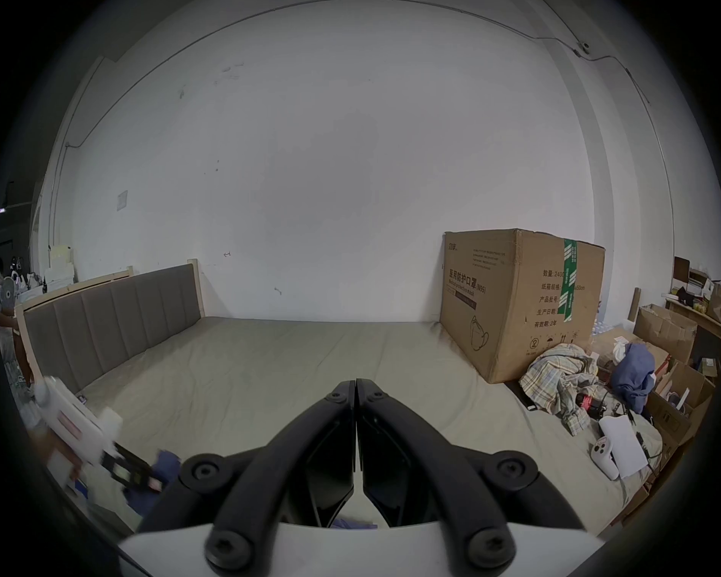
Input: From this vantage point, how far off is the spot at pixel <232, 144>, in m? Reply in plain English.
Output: 0.993 m, roughly.
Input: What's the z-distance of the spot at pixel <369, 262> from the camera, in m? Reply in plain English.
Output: Looks like 1.135 m.
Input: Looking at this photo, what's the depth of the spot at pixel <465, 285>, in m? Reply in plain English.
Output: Maybe 0.855 m.
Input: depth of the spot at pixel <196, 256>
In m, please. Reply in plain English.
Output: Estimated at 1.149 m.
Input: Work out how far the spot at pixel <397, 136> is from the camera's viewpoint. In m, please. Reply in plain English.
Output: 0.977 m.
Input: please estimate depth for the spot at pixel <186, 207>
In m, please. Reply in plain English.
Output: 1.079 m or so.
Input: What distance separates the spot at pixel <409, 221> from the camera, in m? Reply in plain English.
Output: About 1.081 m.
